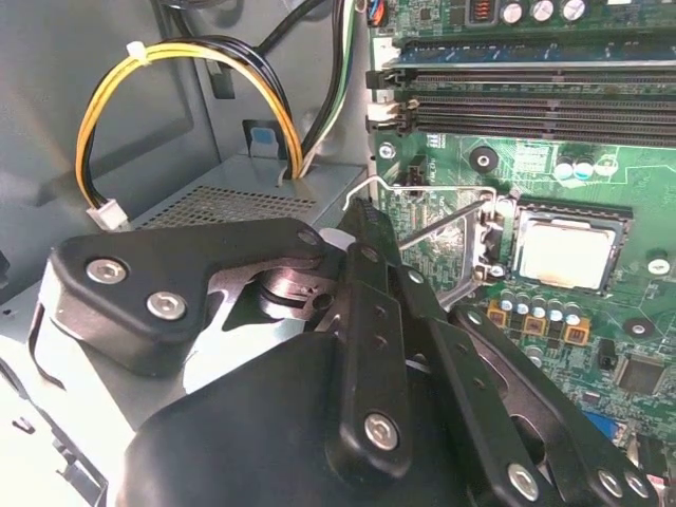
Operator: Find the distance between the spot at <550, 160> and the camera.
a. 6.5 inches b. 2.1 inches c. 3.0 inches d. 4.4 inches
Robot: a
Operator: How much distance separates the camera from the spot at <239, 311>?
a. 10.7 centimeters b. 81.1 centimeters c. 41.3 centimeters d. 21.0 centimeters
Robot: a
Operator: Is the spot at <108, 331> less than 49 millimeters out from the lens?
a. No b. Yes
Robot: a
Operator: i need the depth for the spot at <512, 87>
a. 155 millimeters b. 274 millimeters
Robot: a
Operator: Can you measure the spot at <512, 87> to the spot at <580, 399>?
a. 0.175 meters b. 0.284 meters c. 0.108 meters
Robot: a
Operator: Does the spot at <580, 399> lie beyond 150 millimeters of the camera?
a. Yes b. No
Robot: a
